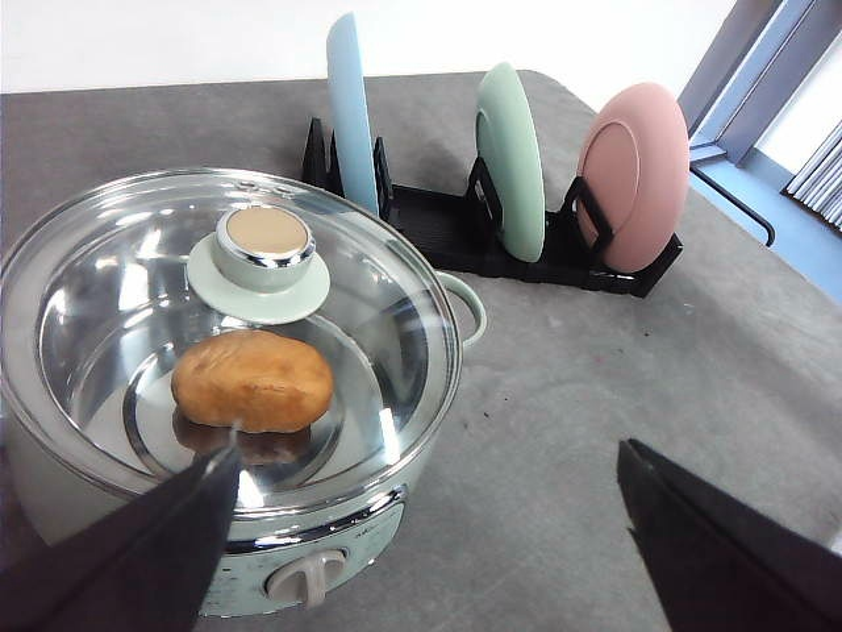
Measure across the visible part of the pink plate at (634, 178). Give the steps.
Actual size ≈ 19.0 cm
Edges: (632, 86), (632, 271)
Apparent size = 271 - 86 = 185 px
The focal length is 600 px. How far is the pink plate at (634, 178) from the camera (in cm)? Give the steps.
Depth = focal length · actual size / apparent size = 600 · 19.0 / 185 = 61.6 cm
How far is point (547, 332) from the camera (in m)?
0.615
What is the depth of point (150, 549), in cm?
9.1
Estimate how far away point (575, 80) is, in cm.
123.7
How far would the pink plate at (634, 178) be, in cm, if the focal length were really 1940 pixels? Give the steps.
Depth = focal length · actual size / apparent size = 1940 · 19.0 / 185 = 199.2 cm
